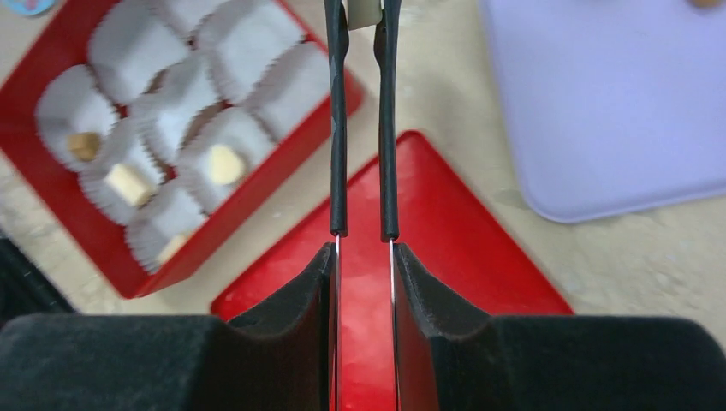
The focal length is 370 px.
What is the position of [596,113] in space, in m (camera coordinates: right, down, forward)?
(0.165, -0.072, 0.269)

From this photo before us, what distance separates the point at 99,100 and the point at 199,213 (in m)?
0.146

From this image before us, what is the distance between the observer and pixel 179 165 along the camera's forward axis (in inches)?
12.40

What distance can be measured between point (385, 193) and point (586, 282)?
0.228 meters

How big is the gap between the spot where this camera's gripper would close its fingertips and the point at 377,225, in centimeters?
15.8

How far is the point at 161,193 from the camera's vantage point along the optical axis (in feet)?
1.069

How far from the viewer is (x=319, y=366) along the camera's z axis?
87mm

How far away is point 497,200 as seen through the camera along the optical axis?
29.0 centimetres

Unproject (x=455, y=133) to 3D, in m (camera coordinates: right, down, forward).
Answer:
(0.067, -0.062, 0.291)

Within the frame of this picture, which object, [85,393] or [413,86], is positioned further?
[413,86]

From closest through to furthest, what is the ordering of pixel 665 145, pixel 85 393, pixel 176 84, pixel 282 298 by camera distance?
pixel 85 393, pixel 282 298, pixel 665 145, pixel 176 84

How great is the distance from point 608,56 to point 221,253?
1.144ft

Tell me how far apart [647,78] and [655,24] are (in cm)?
3.6

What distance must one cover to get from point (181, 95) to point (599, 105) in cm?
33.3

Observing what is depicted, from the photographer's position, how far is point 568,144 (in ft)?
0.900

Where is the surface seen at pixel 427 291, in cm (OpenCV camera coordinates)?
(1.4, 2.0, 9.4)

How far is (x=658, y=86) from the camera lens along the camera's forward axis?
26.0cm

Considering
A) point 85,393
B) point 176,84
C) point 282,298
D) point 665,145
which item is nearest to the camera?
point 85,393

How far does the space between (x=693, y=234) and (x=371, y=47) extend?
0.278m

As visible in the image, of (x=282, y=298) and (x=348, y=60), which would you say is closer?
(x=282, y=298)

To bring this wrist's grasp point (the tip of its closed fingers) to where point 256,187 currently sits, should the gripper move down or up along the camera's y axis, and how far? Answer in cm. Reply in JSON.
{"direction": "up", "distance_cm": 3.4}

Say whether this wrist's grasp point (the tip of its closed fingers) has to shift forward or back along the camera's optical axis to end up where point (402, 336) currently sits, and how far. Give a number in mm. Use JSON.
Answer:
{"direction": "back", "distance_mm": 49}

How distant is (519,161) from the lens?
0.918 feet

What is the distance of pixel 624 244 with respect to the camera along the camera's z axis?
0.276m

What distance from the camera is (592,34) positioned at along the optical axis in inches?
10.42

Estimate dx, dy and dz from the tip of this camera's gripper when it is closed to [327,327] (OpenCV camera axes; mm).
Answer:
(-10, 16, -49)

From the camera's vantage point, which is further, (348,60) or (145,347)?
(348,60)
